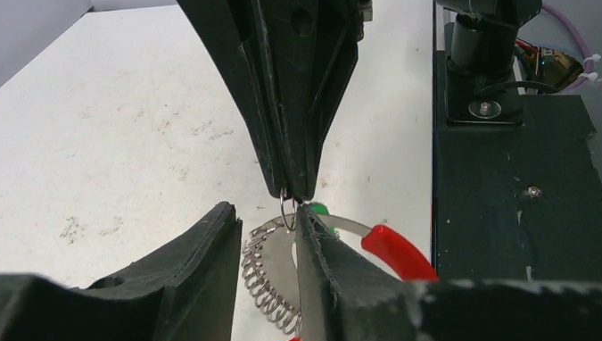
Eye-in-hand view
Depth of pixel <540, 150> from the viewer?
around 36.4 cm
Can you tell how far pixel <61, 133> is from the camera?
around 50.9 cm
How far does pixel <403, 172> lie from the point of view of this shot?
around 37.2 cm
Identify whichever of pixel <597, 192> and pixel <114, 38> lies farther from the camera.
pixel <114, 38>
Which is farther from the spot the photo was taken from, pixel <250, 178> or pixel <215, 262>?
pixel <250, 178>
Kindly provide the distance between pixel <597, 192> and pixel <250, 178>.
around 30.2 cm
